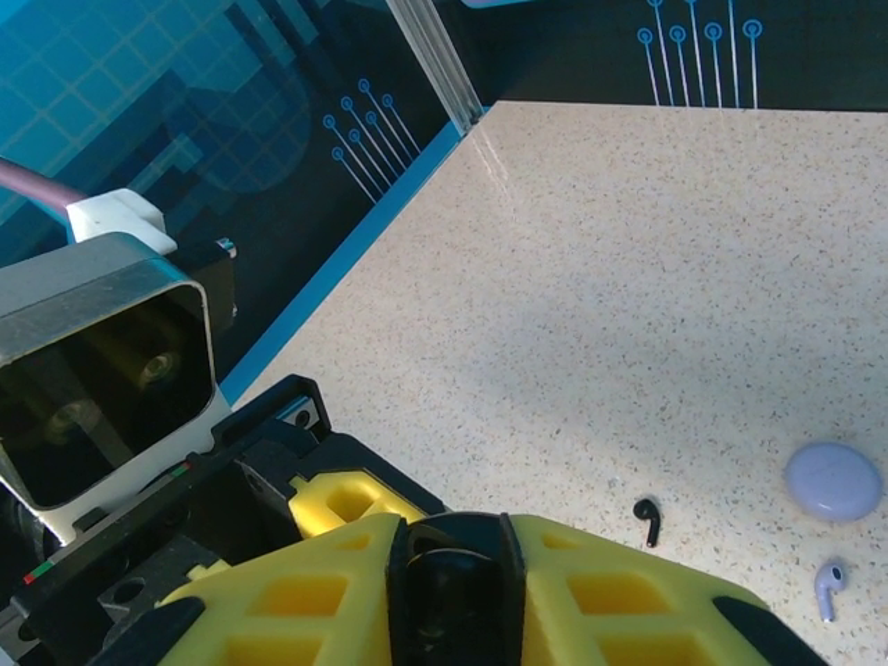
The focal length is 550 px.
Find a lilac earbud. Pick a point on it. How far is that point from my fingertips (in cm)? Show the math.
Where the fingertips would meet: pixel (454, 540), depth ≈ 9.3 cm
Lilac earbud: pixel (830, 579), depth ≈ 31.2 cm
Ahead = object depth - fingertip depth = 31.2 - 9.3 = 21.9 cm
Right of the fingertips ≈ 22.1 cm
Down from the fingertips ≈ 10.5 cm
Total distance = sqrt(ahead^2 + right^2 + down^2) = sqrt(21.9^2 + 22.1^2 + 10.5^2) = 32.8 cm
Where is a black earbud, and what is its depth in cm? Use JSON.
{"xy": [645, 509], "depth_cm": 38.2}
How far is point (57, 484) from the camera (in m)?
0.10
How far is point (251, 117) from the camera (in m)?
0.67
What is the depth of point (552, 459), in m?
0.44
